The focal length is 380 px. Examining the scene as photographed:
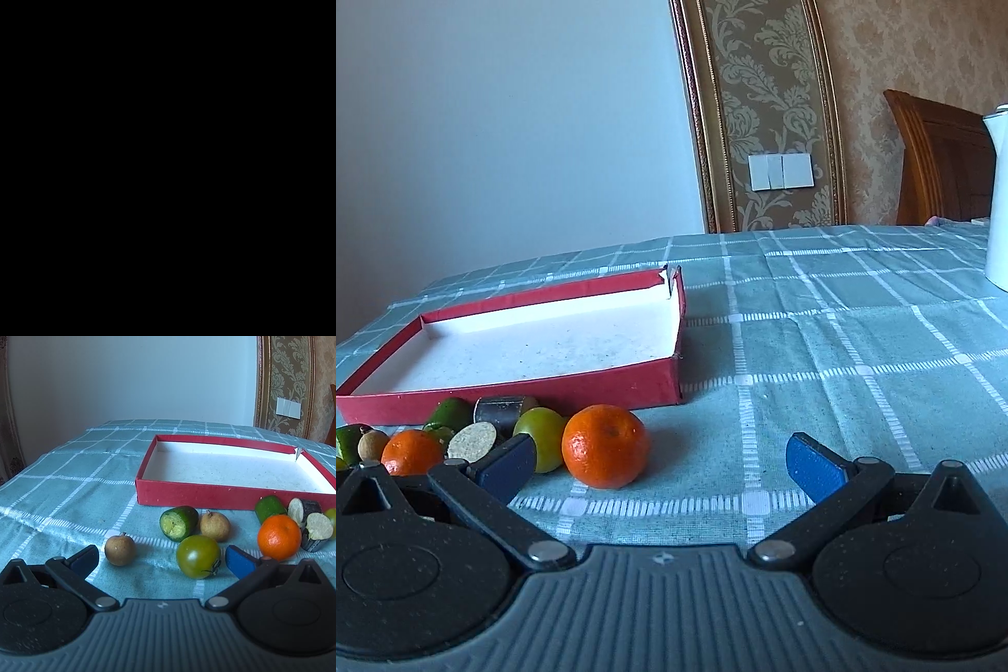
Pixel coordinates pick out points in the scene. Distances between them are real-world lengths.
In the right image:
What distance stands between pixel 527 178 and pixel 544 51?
0.340 metres

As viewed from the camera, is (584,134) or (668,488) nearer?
(668,488)

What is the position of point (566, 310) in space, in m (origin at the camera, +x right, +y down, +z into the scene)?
(-0.114, -0.027, 0.409)

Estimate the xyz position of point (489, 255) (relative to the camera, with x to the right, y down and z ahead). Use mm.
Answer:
(-465, -210, 900)

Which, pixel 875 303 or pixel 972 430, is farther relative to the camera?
pixel 875 303

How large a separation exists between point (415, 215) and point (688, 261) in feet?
2.536

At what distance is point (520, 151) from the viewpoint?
81.7 centimetres

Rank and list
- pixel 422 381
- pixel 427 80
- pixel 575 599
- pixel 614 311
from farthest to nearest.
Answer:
pixel 427 80
pixel 614 311
pixel 422 381
pixel 575 599

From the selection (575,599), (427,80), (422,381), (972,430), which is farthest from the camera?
(427,80)

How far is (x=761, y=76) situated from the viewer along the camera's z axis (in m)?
0.773

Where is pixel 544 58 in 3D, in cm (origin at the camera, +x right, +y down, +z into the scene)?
(-30.6, -68.1, 73.0)

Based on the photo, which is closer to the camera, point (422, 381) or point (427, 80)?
point (422, 381)

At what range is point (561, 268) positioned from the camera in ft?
2.090

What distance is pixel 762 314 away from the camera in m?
0.355

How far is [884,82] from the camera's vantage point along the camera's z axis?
0.860m

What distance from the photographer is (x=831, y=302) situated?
1.177ft

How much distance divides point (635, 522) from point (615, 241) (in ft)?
2.788

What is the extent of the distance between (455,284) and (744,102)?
763 mm

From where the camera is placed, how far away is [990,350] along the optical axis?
0.784 ft

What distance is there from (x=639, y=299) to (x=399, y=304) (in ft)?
1.836

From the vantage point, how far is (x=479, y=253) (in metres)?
0.893

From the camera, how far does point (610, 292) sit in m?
0.407

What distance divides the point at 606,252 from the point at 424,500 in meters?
0.647
